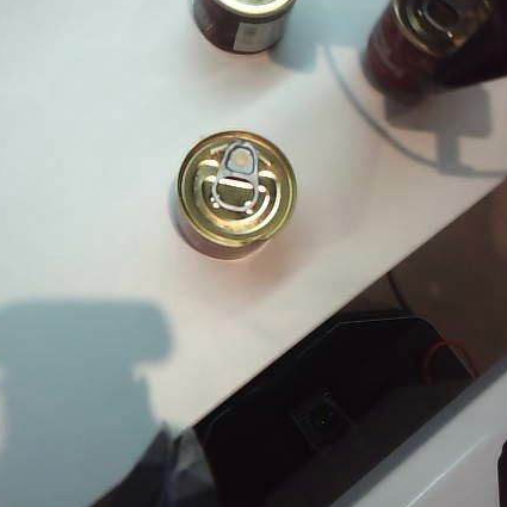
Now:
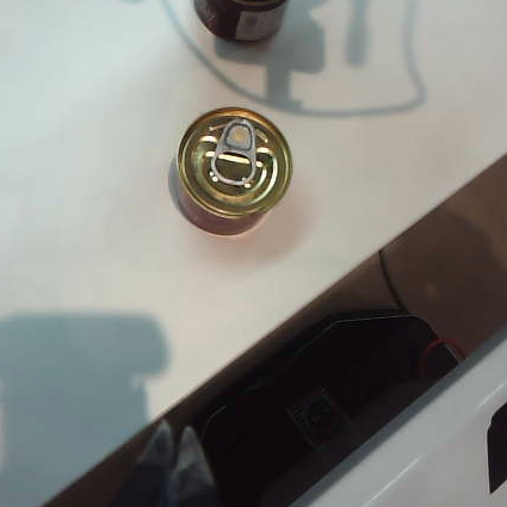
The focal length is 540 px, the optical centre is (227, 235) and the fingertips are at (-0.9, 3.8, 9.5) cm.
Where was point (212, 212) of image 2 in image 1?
[214, 240]
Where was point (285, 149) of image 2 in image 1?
[289, 173]
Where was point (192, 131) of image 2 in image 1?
[192, 156]
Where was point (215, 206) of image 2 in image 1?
[216, 234]
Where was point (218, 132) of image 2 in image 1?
[219, 155]
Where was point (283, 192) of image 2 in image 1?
[286, 218]
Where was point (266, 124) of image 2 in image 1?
[269, 147]
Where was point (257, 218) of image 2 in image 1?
[259, 244]
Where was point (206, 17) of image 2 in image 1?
[205, 26]
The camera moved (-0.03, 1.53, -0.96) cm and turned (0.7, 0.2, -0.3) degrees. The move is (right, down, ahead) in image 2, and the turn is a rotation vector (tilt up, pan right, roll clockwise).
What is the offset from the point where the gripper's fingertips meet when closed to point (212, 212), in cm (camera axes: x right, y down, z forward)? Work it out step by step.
Match in image 1: (214, 240)
Lens distortion: small
Corrected for the turn = (214, 240) rotated by (-0.7, -0.2, 0.3) degrees = (212, 247)
Disparity in y = 247 - 212 = 35 px
Pixels from centre = 247 - 235 = 12 px
Depth = (focal length * move down - pixels from centre * move ahead) / disparity = (540 * 1.53 - 12 * (-0.96)) / 35 = (826.2 - (-11.52)) / 35 = 837.72 / 35 = 23.9 cm
Right of the camera = (x - centre x) * depth / focal length = (212 - 227) * 23.9 / 540 = -0.7 cm
Down from the camera = (y - centre y) * depth / focal length = (212 - 235) * 23.9 / 540 = -1.0 cm
Offset = (right, down, depth) - fingertips = (-0.7, -1.0, 23.9) - (-0.9, 3.8, 9.5) = (0.2, -4.8, 14.4) cm
If I closed now, would that point be between the fingertips? no
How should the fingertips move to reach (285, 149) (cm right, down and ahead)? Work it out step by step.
Match in image 1: (289, 173)
Lens distortion: small
Corrected for the turn = (289, 173) rotated by (-0.7, -0.2, 0.3) degrees = (287, 180)
Disparity in y = 180 - 149 = 31 px
Pixels from centre = 180 - 235 = -55 px
Depth = (focal length * move down - pixels from centre * move ahead) / disparity = (540 * 1.53 - (-55) * (-0.96)) / 31 = (826.2 - 52.8) / 31 = 773.4 / 31 = 24.9 cm
Right of the camera = (x - centre x) * depth / focal length = (285 - 227) * 24.9 / 540 = 2.7 cm
Down from the camera = (y - centre y) * depth / focal length = (149 - 235) * 24.9 / 540 = -4.0 cm
Offset = (right, down, depth) - fingertips = (2.7, -4.0, 24.9) - (-0.9, 3.8, 9.5) = (3.6, -7.8, 15.4) cm
If I closed now, would that point be between the fingertips? no
